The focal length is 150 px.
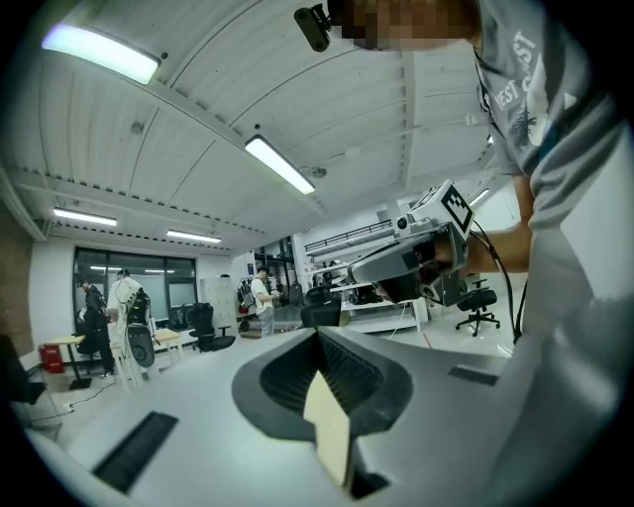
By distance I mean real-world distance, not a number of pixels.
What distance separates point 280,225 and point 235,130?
3.11 meters

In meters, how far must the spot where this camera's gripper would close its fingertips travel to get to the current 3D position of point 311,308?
1.21

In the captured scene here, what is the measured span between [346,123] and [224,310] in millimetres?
5372

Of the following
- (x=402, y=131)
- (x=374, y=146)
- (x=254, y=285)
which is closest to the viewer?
(x=402, y=131)

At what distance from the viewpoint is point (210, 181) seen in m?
1.95

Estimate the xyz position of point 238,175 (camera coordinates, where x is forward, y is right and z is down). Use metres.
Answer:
(2.039, -1.234, -1.211)

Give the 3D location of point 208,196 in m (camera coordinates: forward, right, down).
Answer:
(2.272, -1.961, -1.023)

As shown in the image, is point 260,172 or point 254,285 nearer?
point 260,172

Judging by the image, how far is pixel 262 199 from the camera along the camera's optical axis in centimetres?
284.2

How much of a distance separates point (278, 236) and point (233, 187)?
2.21m

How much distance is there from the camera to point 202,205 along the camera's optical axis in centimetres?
244.3

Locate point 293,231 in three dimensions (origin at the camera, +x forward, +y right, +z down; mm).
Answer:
(4173, -665, -618)

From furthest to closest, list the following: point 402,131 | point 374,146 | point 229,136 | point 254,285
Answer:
1. point 254,285
2. point 374,146
3. point 402,131
4. point 229,136

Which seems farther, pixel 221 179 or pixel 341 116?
pixel 221 179

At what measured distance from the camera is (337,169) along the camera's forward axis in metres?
2.41

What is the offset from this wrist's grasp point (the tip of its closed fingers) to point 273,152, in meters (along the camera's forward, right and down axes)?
(1.278, -0.469, -1.130)

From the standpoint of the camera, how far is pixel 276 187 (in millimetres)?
2585

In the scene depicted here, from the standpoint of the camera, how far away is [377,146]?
1.96 m

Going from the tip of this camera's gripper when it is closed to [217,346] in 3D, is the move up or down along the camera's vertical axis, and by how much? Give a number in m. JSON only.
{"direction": "down", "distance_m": 1.444}

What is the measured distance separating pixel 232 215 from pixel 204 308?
205.6cm

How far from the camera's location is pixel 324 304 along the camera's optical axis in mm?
1306

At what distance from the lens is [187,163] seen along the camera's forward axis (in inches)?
58.23

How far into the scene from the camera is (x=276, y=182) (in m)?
2.45

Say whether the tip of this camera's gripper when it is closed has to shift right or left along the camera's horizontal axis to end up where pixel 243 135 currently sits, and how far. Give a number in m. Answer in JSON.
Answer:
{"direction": "left", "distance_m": 0.877}

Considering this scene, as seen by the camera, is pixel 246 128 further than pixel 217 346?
No

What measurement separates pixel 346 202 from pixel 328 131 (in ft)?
6.57

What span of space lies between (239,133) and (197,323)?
2878 millimetres
